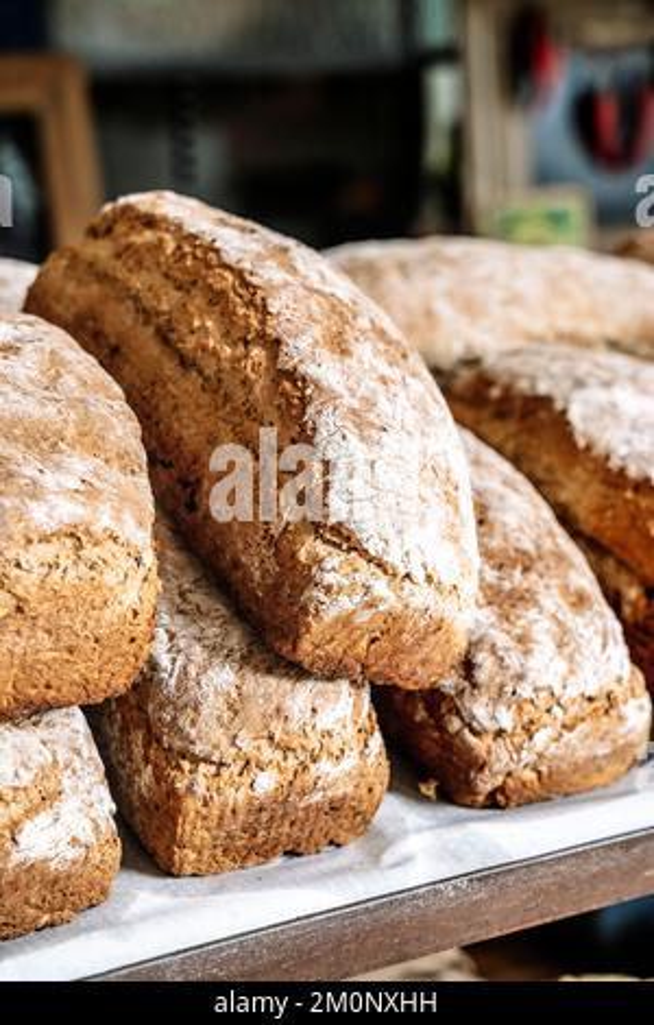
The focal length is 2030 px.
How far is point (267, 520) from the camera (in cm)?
80.2
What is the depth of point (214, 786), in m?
0.799
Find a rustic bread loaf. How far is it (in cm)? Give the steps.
Location: (306, 384)
Edges: (118, 206), (454, 659)
Apparent size = sqrt((454 - 118)**2 + (659 - 206)**2) = 564 px
Actual size ~ 23.0 cm
Depth = focal length * actual size / apparent size = 2030 * 23.0 / 564 = 82.8 cm
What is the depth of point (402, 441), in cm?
81.9
